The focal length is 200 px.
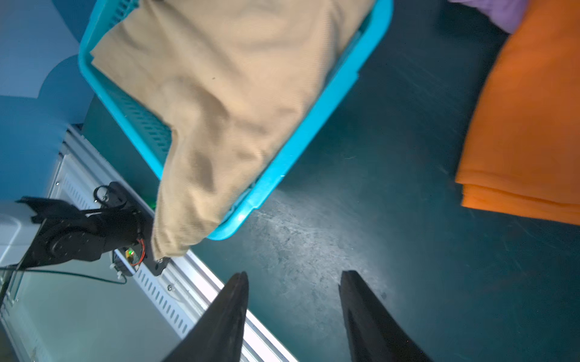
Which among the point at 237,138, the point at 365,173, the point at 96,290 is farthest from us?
the point at 96,290

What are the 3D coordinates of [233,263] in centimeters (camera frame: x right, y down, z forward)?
(-8.6, 13.0, 32.0)

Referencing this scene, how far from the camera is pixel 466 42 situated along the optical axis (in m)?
0.22

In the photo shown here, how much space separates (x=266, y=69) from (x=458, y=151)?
0.22 meters

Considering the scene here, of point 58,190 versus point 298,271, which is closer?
point 298,271

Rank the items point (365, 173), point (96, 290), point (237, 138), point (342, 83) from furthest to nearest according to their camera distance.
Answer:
point (96, 290) → point (365, 173) → point (237, 138) → point (342, 83)

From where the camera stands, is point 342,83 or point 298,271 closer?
point 342,83

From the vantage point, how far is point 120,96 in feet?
0.91

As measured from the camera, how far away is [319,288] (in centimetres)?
27.4

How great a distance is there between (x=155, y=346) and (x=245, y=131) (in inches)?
16.88

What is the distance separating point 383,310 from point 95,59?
0.42 meters

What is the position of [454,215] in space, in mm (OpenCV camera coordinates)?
(184, 41, 224)

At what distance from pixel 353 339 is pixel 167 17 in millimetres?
354

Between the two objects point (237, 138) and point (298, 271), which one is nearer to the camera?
point (237, 138)

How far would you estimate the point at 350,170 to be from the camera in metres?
0.26

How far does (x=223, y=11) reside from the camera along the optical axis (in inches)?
8.97

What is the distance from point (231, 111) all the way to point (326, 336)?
0.952ft

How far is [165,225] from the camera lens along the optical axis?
18.1 centimetres

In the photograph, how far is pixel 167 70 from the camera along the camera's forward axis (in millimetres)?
268

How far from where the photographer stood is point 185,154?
19.4 cm

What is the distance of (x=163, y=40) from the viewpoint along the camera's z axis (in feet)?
0.87

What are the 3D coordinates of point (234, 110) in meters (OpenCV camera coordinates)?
(-0.057, -0.064, 0.216)

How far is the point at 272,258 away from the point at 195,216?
0.15 m
